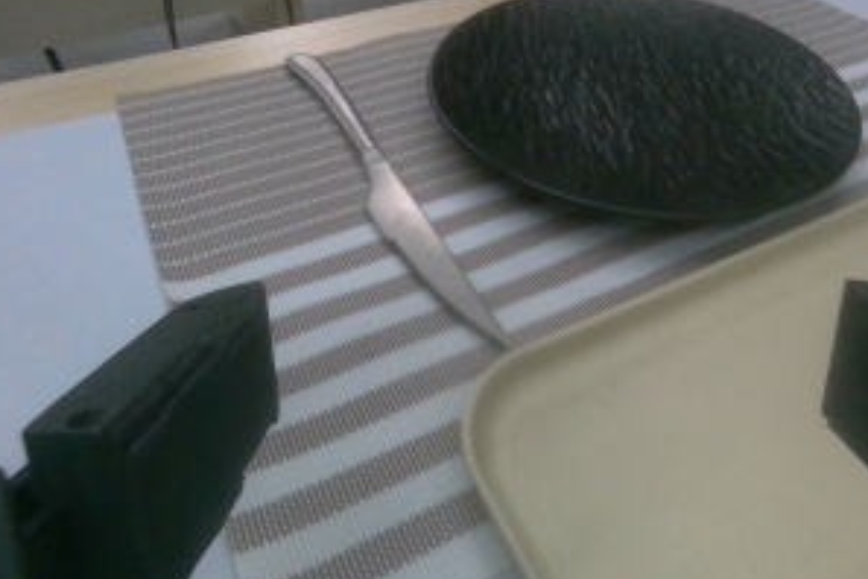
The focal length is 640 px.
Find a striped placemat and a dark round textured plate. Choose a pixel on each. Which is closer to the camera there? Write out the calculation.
Striped placemat: at (360, 533), depth ≈ 17.4 cm
Dark round textured plate: at (632, 97), depth ≈ 32.3 cm
Comparison: 17.4 < 32.3
Closer to the camera: striped placemat
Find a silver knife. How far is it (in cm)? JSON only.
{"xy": [396, 212], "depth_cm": 26.5}
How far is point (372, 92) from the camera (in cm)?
33.8
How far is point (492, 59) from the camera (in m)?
0.34
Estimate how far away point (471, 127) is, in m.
0.28
